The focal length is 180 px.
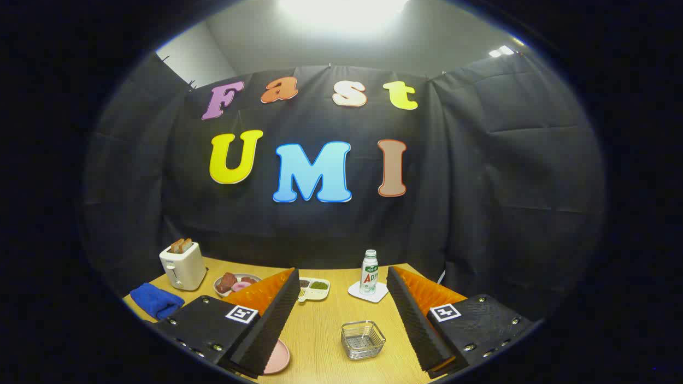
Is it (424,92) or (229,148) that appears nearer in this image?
(229,148)

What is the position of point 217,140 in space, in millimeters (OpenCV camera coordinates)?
(-600, -290, 658)

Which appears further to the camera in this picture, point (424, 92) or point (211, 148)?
point (424, 92)

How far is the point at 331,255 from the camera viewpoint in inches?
28.91

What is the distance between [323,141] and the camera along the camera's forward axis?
730 millimetres

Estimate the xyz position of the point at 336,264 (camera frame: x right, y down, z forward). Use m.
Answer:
(-0.023, 0.374, 0.737)

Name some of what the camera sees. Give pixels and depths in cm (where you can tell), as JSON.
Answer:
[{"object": "white toaster", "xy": [183, 265]}, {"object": "bottle", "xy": [369, 272], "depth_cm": 50.7}, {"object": "folded blue cloth", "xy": [155, 300]}, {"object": "wire cutlery holder", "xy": [363, 340]}, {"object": "small divided dish", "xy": [314, 287], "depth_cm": 54.1}, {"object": "wooden table", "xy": [319, 330]}]

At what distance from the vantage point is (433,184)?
76.3 centimetres

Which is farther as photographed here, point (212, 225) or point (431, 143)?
point (431, 143)

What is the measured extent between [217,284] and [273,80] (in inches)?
43.70

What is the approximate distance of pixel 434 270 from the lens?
71.7 cm

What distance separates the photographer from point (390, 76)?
0.806 meters

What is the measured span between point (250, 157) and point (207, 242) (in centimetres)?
52.9

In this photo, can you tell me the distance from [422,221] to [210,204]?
1.012m

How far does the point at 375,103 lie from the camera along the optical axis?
77.4 cm

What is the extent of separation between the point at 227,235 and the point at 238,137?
20.48 inches

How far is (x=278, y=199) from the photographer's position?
0.695 meters

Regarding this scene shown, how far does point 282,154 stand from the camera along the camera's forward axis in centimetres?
70.3
